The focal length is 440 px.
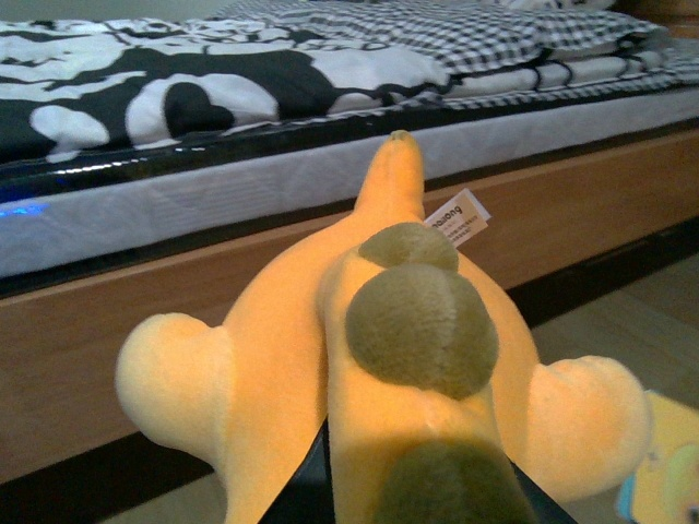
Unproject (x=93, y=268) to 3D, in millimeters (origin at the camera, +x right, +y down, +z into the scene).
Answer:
(-193, 1, 324)

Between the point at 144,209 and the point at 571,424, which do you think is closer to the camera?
the point at 571,424

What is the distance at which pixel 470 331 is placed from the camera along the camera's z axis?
0.065m

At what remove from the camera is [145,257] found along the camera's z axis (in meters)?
0.340

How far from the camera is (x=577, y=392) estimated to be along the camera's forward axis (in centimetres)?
13.9

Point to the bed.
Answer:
(547, 207)

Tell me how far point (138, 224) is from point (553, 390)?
30.3 cm

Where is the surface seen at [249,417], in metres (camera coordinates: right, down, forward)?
(-0.028, 0.042, 0.120)

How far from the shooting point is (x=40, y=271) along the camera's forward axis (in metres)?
0.314

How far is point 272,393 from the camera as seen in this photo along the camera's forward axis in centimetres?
11.9

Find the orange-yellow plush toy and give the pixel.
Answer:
[284,328]

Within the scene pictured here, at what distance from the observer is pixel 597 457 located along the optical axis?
132 millimetres

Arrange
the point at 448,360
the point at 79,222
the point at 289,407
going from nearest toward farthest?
the point at 448,360 → the point at 289,407 → the point at 79,222

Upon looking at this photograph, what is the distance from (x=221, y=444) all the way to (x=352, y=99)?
355 millimetres

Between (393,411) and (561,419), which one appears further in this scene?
(561,419)

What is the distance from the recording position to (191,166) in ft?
1.104

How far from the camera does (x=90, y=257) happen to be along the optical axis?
1.053 feet

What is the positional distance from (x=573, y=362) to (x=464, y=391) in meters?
0.106
